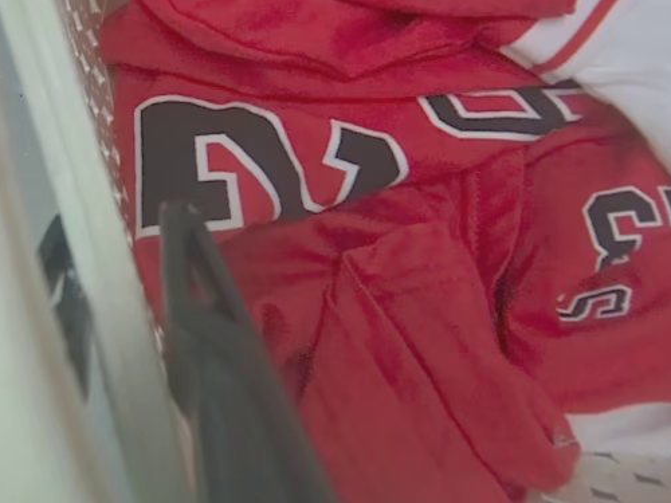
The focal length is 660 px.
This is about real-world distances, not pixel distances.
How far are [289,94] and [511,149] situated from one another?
81 millimetres

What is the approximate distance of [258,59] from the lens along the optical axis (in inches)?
9.06

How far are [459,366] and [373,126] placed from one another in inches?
3.42

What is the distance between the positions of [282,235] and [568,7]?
127mm

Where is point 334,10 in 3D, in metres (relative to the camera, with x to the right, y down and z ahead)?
(0.000, -0.084, 0.233)

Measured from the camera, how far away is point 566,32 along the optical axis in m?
0.256

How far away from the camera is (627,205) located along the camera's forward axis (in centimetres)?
25.0

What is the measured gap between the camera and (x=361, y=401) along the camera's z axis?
0.236 m

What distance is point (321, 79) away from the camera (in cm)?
24.2

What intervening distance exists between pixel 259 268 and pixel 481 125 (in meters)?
0.094

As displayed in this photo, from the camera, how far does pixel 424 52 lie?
24.7 centimetres

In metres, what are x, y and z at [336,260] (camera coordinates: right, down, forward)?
(0.000, 0.003, 0.246)

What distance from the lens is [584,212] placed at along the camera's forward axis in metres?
0.253

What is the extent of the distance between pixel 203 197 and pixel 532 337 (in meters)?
0.122

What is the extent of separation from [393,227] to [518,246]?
1.80 inches

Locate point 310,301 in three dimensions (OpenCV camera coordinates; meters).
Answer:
(-0.009, 0.018, 0.245)

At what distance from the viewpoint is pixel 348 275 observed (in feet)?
0.794

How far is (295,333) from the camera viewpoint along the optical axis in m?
0.241
